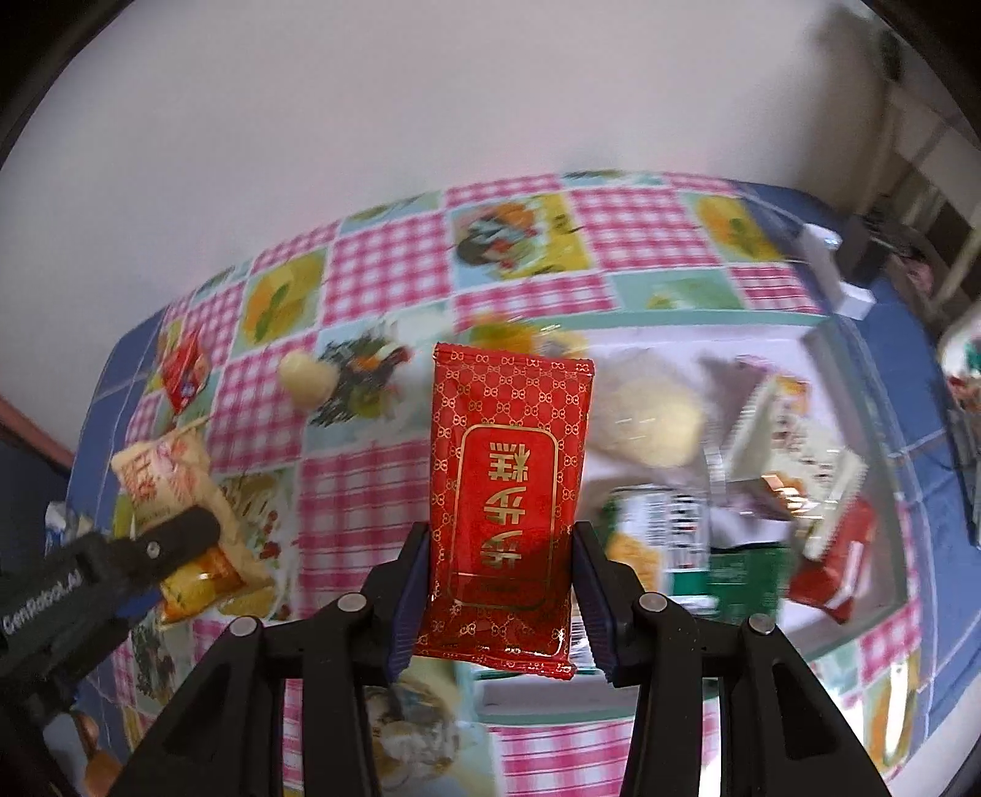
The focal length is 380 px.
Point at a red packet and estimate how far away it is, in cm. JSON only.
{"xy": [509, 416], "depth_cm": 12.3}
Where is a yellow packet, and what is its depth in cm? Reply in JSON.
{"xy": [175, 482], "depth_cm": 11.4}
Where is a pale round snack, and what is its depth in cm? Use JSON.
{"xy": [308, 377], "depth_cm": 24.7}
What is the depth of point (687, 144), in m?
0.30
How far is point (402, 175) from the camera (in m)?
0.33
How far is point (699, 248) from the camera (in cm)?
28.2
